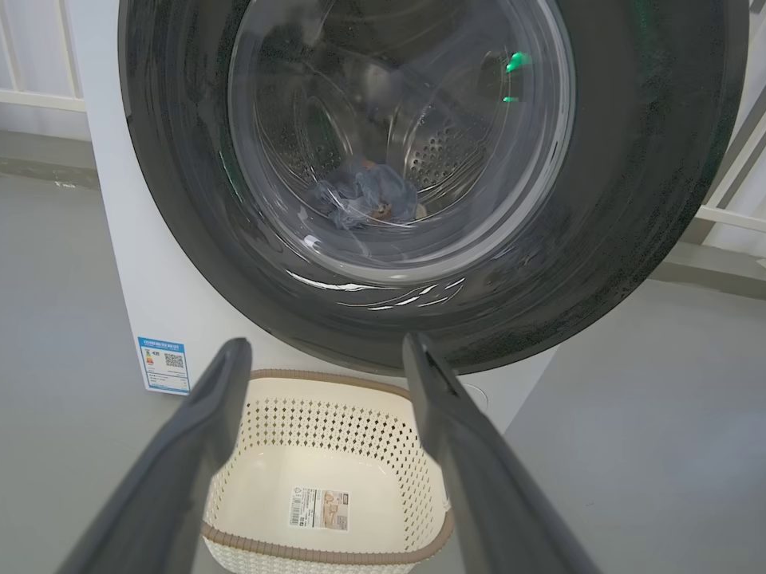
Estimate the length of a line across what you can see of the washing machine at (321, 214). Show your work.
True size: about 54.7 cm
Edge pixels: (107, 214), (692, 214)
Apparent size = 692 - 107 = 585 px
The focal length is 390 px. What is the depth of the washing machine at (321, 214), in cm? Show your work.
Depth = focal length * true size / apparent size = 390 * 54.7 / 585 = 36.5 cm
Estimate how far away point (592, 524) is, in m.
0.52
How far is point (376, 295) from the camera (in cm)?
44.0
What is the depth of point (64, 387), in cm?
59.8
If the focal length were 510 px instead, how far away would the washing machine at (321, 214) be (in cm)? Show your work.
Depth = focal length * true size / apparent size = 510 * 54.7 / 585 = 47.7 cm
